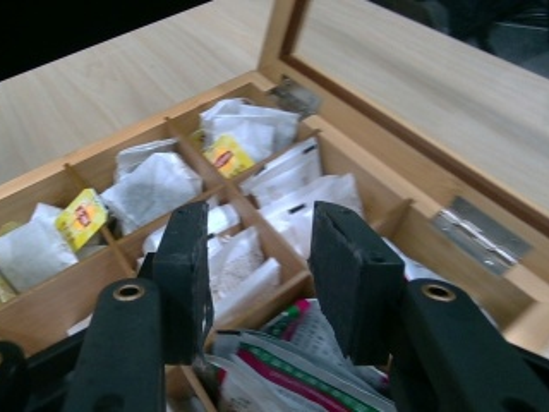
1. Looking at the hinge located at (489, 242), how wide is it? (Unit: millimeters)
Somewhere near 19 mm.
